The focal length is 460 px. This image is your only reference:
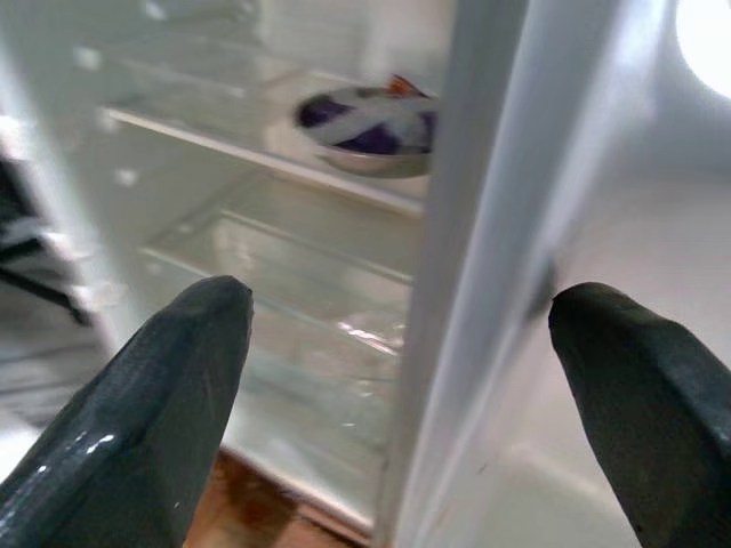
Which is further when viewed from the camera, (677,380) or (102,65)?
(102,65)

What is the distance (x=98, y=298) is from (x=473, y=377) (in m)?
0.538

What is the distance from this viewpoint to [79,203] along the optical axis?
47.7 centimetres

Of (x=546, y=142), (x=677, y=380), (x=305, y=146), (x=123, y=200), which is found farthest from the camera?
(x=123, y=200)

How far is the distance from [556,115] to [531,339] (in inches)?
2.09

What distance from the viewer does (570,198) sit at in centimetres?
9.9

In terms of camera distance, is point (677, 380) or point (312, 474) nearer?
point (677, 380)

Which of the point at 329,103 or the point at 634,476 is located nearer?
the point at 634,476

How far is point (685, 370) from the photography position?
6.5 cm

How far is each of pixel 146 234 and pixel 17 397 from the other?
597mm

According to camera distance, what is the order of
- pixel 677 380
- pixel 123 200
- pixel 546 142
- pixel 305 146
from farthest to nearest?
pixel 123 200, pixel 305 146, pixel 546 142, pixel 677 380

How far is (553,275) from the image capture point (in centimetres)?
10.1

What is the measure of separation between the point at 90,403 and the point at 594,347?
3.17 inches

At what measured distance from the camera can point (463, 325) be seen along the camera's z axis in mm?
114

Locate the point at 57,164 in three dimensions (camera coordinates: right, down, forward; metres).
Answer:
(-0.293, -0.096, 0.445)

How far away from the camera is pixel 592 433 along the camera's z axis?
0.285 feet

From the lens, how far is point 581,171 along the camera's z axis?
98 millimetres

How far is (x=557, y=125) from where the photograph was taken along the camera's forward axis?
87mm

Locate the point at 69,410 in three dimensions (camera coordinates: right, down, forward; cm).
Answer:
(-3.7, 1.8, 5.8)

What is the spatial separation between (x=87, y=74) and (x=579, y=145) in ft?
1.595

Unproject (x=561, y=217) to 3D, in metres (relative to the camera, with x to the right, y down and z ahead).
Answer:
(0.042, -0.010, 0.098)

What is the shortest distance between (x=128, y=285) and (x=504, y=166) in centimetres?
56.9

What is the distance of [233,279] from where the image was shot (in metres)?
0.094
